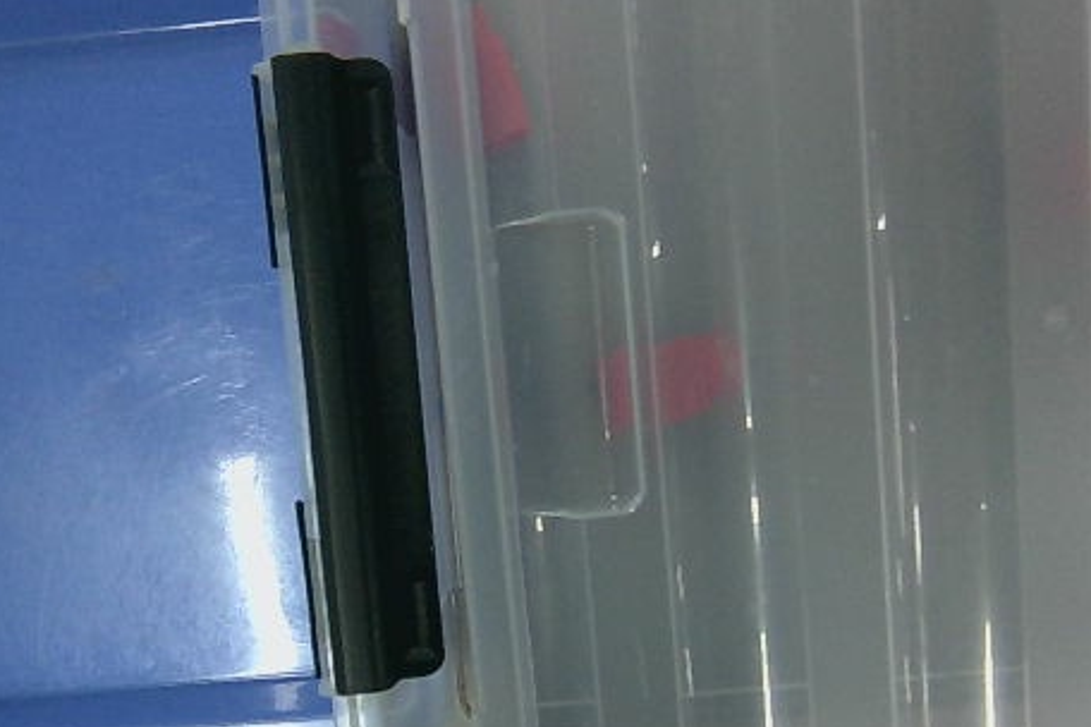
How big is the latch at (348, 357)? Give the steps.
Physical size ≈ 17.7 cm
Endpoints: (320, 54), (380, 690)
Size in the image = √((380 - 320)² + (690 - 54)²) = 639 px
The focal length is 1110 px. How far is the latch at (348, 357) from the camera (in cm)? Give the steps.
Distance = focal length × physical size / size in the image = 1110 × 17.7 / 639 = 30.7 cm
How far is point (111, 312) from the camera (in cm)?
48.2
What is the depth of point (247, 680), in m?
0.50
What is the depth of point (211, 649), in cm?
49.9
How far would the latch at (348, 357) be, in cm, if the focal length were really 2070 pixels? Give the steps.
Distance = focal length × physical size / size in the image = 2070 × 17.7 / 639 = 57.3 cm
